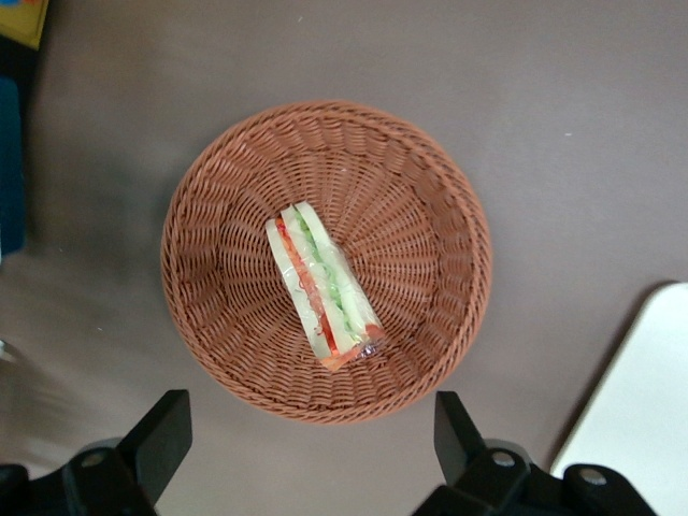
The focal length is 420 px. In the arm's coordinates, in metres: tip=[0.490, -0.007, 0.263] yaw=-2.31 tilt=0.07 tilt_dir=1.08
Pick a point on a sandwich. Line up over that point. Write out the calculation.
Sandwich: at (321, 287)
Going straight down, the gripper lands at: (344, 292)
Gap right in the picture ≈ -0.018 m
Gap up in the picture ≈ 0.003 m
Picture right, in the arm's axes = (cos(yaw), sin(yaw)) = (cos(-2.31), sin(-2.31)) = (-0.674, -0.739)
Picture up, in the arm's axes = (-sin(yaw), cos(yaw)) = (0.739, -0.674)
Move = gap right · picture right + gap up · picture up = -0.018 · (-0.674, -0.739) + 0.003 · (0.739, -0.674) = (0.014, 0.011) m
Goal = tip + move = (0.490, -0.007) + (0.014, 0.011) = (0.504, 0.004) m
Distance to move = √(0.014² + 0.011²) = 0.018 m
Lined up already (within 0.02 m)? 0.018 < 0.02, so yes
